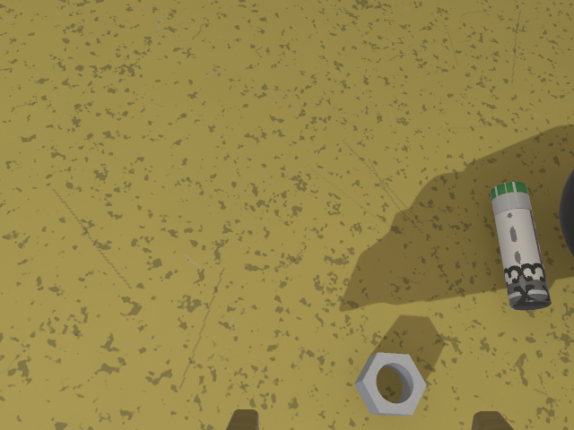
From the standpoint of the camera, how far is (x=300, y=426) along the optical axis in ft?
0.544

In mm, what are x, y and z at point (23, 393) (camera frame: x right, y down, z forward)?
(-83, 57, 158)

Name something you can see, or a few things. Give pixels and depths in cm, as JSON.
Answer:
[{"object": "nut", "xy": [407, 380], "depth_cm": 17.1}, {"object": "battery", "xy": [519, 247], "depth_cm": 19.1}]

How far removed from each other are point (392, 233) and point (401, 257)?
0.035ft

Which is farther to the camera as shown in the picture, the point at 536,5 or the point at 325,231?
the point at 536,5

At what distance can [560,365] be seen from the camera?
18.8 cm

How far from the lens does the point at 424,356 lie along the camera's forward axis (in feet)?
0.597

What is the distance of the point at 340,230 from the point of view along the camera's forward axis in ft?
0.648

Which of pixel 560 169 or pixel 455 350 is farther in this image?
pixel 560 169

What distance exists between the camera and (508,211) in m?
0.199

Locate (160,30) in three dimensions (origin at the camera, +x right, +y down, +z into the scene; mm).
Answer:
(-57, -84, 225)

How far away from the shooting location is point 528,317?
19.4cm

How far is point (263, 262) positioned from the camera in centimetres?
18.7

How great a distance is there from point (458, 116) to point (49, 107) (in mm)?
178

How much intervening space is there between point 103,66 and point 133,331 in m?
0.115

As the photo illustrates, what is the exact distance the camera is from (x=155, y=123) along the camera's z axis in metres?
0.205

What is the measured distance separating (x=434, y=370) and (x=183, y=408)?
89 mm

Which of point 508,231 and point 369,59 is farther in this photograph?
point 369,59
